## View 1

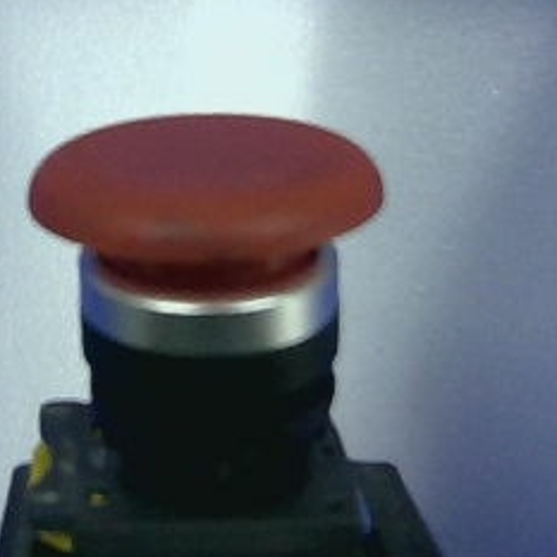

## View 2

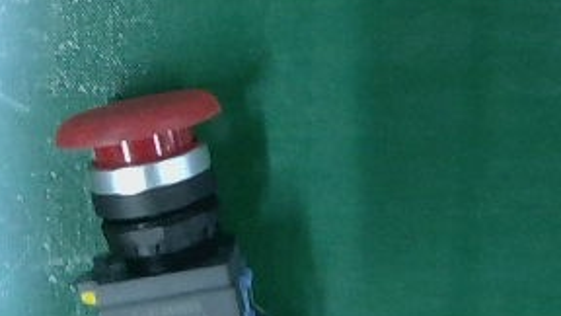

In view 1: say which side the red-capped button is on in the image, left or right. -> Left
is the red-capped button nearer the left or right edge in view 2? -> Left
